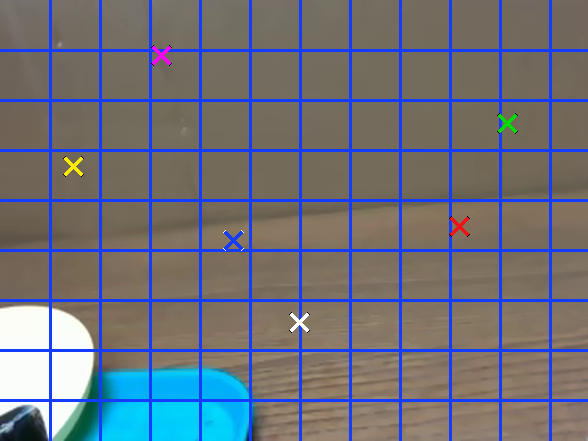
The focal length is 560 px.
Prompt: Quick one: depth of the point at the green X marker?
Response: around 577mm

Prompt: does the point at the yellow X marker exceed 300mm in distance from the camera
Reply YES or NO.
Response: YES

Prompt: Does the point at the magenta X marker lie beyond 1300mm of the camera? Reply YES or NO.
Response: NO

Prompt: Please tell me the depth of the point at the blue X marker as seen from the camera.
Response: around 608mm

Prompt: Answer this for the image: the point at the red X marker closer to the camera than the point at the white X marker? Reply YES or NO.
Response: NO

